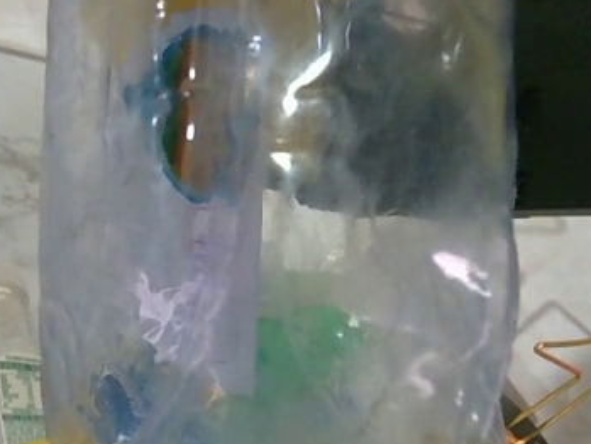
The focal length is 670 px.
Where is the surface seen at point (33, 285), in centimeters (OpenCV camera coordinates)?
(-16.7, 4.0, 40.9)

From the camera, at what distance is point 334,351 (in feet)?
0.228

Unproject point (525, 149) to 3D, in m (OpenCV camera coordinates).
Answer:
(0.041, -0.013, 0.123)

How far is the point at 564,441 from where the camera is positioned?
26.97 inches

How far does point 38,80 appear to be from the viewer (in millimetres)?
601

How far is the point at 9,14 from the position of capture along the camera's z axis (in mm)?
590

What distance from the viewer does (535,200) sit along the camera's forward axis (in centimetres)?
12.1

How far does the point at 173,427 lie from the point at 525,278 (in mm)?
714

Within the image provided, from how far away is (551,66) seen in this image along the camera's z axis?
12.1cm

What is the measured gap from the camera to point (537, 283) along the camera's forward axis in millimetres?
724

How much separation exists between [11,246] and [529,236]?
536mm

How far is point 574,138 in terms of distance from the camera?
0.117 m

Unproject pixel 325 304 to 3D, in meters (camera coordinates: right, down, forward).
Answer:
(0.003, 0.009, 0.071)

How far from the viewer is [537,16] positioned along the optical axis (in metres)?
0.125

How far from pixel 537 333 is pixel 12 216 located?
1.784ft

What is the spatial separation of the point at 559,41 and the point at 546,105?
1.1 centimetres
